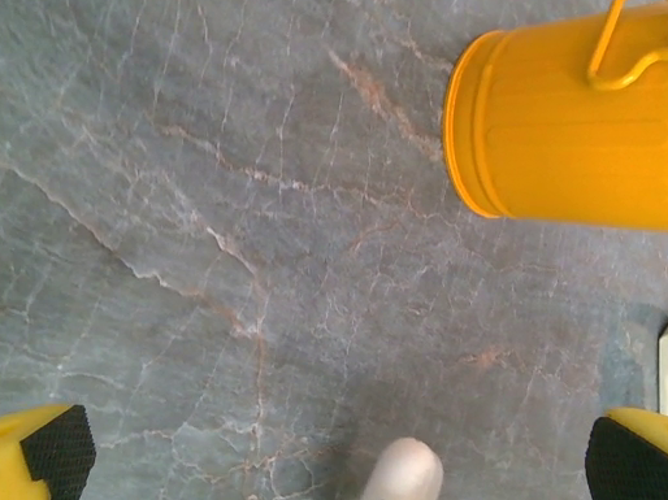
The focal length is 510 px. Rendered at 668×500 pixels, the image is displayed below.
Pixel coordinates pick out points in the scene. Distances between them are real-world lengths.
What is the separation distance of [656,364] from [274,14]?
19.93 inches

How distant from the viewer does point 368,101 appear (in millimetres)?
199

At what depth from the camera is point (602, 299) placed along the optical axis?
1.256ft

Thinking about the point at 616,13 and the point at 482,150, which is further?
the point at 482,150

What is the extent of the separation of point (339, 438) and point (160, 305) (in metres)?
0.10

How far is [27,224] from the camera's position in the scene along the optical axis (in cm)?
12.9

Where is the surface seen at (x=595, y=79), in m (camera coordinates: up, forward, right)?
(0.058, 0.172, 0.089)

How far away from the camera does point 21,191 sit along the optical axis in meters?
0.13

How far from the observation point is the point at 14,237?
12.7 centimetres

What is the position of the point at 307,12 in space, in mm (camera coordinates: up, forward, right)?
(82, 175, -9)

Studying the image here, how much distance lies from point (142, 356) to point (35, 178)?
59 mm

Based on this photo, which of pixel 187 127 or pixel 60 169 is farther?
pixel 187 127

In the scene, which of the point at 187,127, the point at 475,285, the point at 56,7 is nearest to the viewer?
the point at 56,7

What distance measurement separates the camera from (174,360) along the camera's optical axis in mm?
161

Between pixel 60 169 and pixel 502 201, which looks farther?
pixel 502 201

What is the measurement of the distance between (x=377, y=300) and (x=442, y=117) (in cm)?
8.8

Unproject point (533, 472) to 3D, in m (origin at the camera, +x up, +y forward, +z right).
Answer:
(-0.149, 0.344, 0.134)

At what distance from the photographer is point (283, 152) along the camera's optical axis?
0.18 meters

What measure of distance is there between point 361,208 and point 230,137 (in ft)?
0.21

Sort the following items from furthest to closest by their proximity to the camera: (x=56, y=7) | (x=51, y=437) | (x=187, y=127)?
(x=187, y=127) > (x=56, y=7) > (x=51, y=437)

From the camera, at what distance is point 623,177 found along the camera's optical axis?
0.18m

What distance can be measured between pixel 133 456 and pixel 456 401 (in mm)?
171

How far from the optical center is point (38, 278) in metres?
0.13
